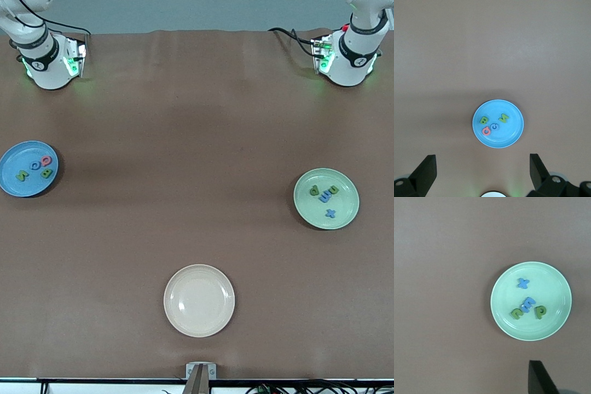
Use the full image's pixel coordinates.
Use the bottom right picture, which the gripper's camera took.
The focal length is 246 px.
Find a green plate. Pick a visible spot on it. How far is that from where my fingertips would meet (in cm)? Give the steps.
Where the fingertips would meet: at (456, 374), depth ≈ 16.4 cm
Green plate: at (552, 286), depth ≈ 61.8 cm
Forward = object depth - fingertip depth = 61.8 - 16.4 = 45.4 cm
Right of the fingertips ≈ 21.3 cm
Down from the fingertips ≈ -5.1 cm
Total distance = sqrt(forward^2 + right^2 + down^2) = sqrt(45.4^2 + 21.3^2 + (-5.1)^2) = 50.4 cm
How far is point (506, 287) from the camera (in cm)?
62.1
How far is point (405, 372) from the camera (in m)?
0.662
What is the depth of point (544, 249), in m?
0.613
